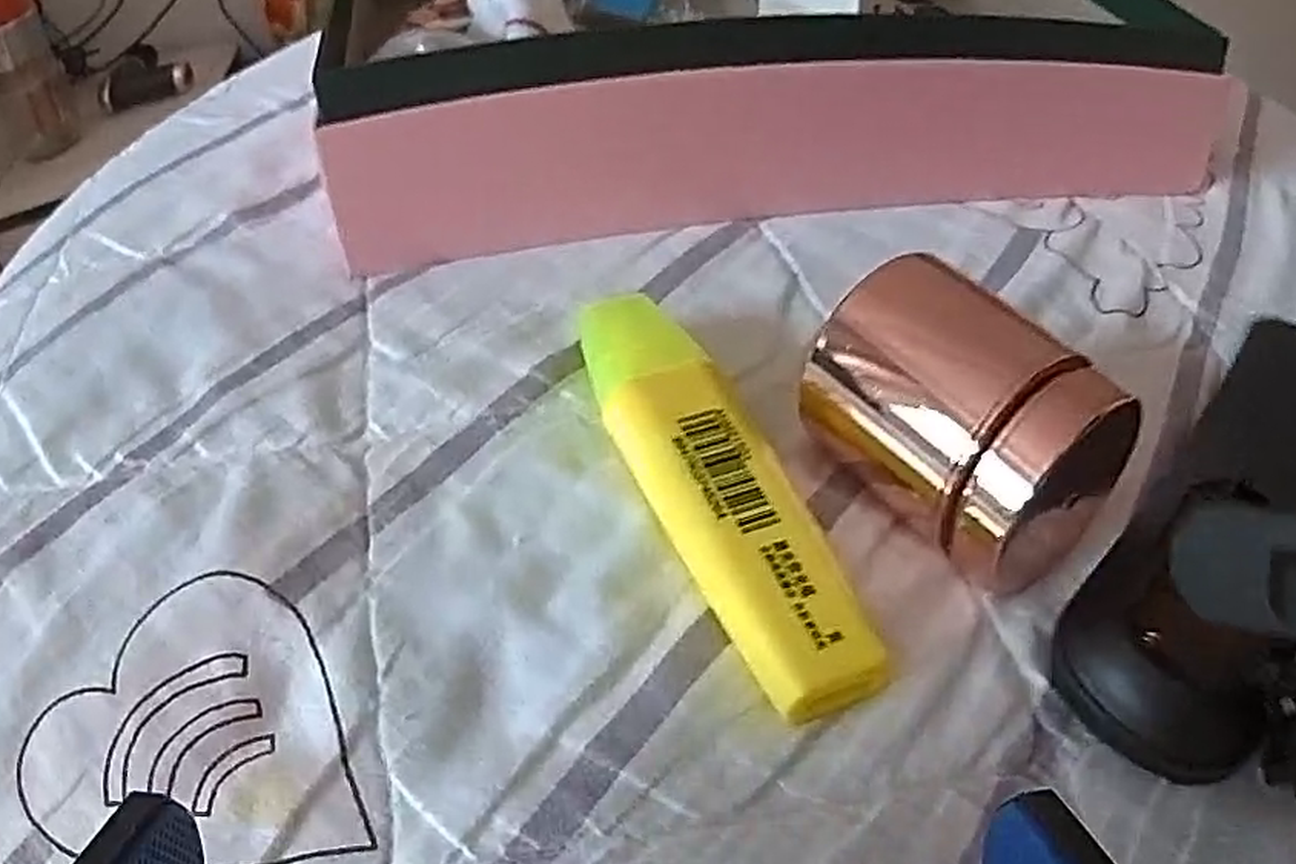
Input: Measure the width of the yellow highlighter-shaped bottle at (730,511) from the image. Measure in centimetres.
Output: 2.4 centimetres
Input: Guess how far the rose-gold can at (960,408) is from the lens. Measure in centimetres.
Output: 15.1 centimetres
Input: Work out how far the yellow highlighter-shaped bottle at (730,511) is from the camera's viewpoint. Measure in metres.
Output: 0.164 metres
